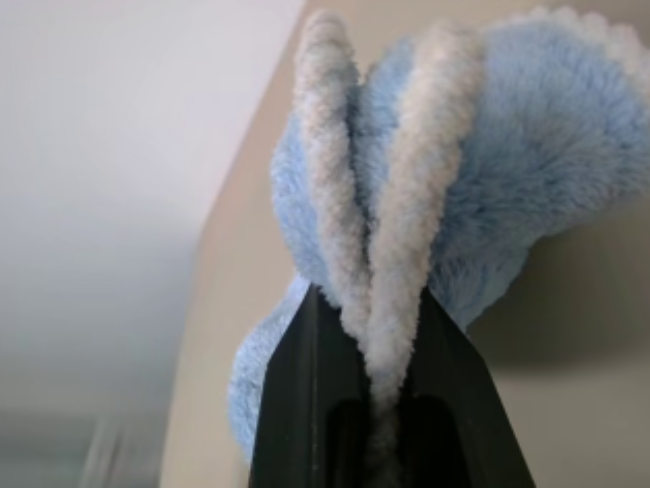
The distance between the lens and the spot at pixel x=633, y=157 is 7.5 centimeters.
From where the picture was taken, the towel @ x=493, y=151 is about 7.7 centimeters away.
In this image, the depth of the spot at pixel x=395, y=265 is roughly 5.8 centimeters.
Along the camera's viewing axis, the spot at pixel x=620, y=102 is 7.5 centimeters out.
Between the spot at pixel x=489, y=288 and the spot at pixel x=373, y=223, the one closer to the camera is the spot at pixel x=373, y=223.
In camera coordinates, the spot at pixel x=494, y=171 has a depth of 7.7 centimeters.
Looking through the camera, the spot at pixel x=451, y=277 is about 8.5 centimeters away.
